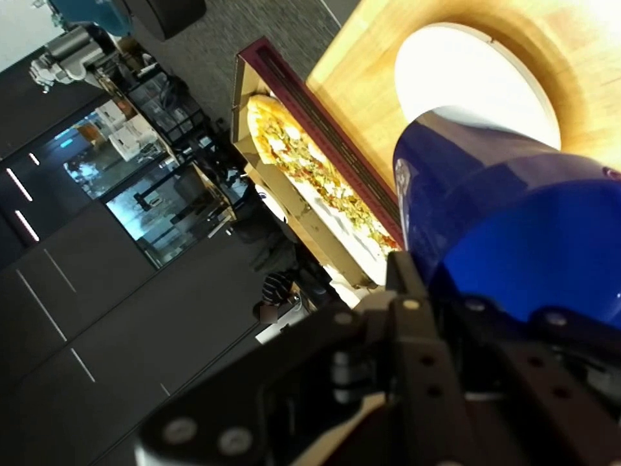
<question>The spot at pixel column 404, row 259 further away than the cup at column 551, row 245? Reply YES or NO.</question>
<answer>NO</answer>
